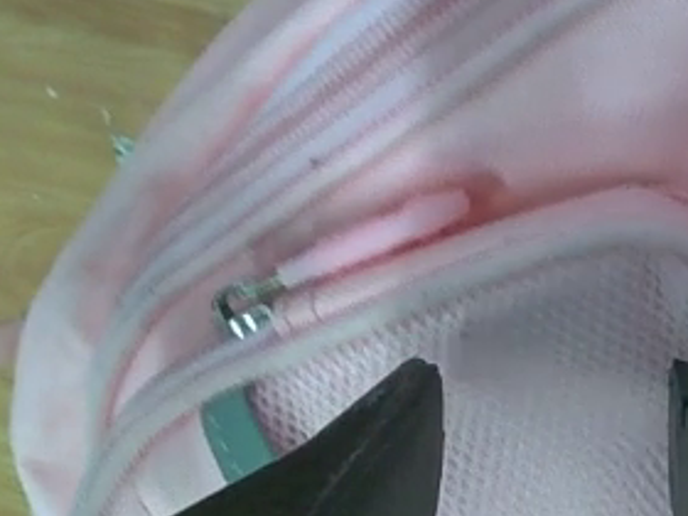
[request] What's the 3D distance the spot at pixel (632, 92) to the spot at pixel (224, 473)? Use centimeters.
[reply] 8.8 centimeters
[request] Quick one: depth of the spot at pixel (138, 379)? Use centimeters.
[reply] 18.9 centimeters
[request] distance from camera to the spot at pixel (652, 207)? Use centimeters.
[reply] 12.9 centimeters
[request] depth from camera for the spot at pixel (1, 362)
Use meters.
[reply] 0.411 meters
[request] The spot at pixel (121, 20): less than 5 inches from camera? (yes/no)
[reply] No
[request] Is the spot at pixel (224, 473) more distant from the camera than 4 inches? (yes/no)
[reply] Yes
